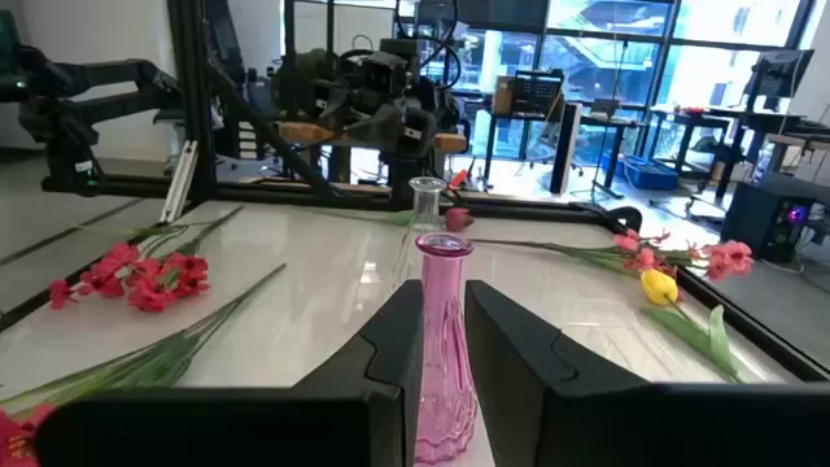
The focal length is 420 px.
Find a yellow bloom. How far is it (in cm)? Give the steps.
Position in the image: (658, 283)
Opposite edges: (659, 271), (659, 304)
Size in pixels = 304 - 271 = 33 px
Actual size ≈ 4.0 cm
Distance = focal length * actual size / size in pixels = 420 * 4.0 / 33 = 50.9 cm
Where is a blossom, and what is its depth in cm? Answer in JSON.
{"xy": [61, 292], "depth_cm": 42.5}
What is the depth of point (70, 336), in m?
0.385
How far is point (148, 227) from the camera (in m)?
0.647
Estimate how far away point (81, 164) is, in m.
0.767
